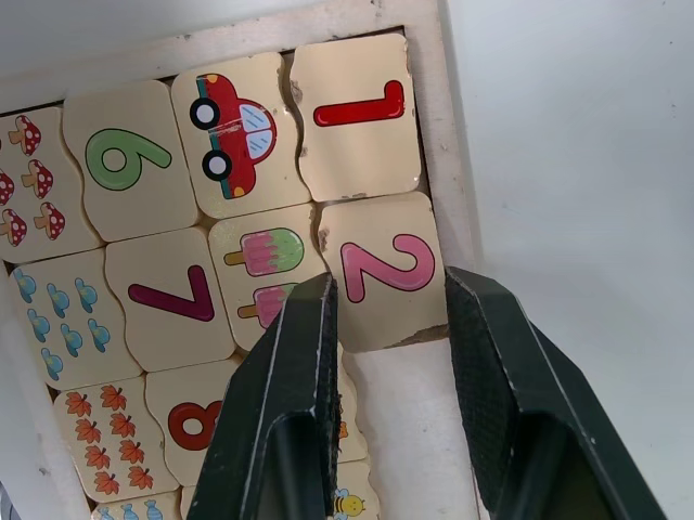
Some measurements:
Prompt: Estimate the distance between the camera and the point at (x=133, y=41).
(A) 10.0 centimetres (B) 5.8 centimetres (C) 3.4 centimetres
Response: (A)

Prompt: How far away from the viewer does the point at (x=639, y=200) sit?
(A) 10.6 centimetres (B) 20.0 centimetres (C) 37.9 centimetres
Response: (A)

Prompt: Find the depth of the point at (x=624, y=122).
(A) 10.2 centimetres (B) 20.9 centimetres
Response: (A)

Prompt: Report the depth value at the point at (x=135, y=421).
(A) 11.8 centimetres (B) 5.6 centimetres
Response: (A)

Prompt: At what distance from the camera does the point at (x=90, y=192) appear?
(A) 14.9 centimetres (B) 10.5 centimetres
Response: (B)

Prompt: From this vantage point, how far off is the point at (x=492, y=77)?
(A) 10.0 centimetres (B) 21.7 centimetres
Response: (A)

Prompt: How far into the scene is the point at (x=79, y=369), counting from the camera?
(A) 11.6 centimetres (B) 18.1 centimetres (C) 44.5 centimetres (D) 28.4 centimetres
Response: (A)

